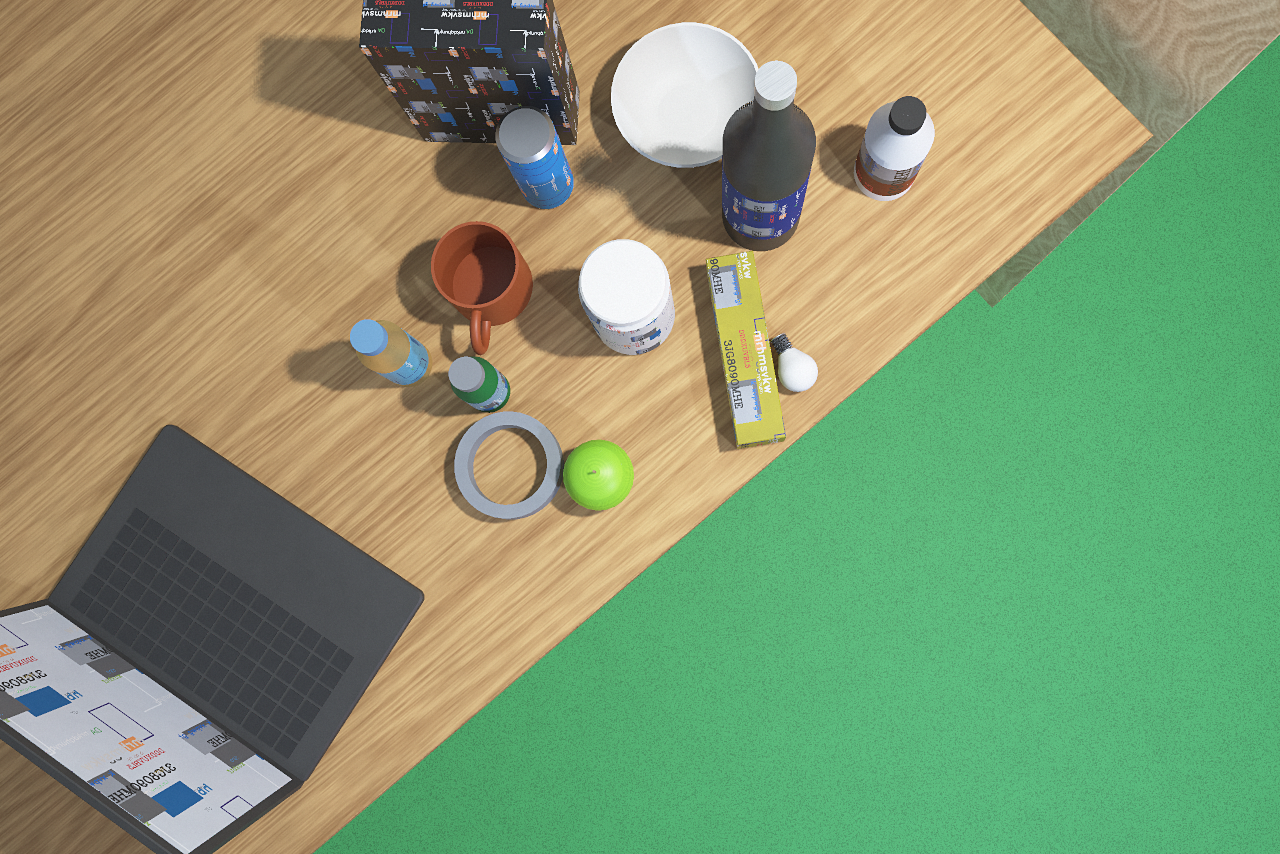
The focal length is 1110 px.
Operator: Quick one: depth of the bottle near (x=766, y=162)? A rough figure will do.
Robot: ~88 centimetres
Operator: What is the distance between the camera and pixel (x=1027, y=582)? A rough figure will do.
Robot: ~181 centimetres
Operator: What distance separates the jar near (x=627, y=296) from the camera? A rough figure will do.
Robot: ~95 centimetres
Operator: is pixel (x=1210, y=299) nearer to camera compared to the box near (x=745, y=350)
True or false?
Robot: false
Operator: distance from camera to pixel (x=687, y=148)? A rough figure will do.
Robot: ~110 centimetres
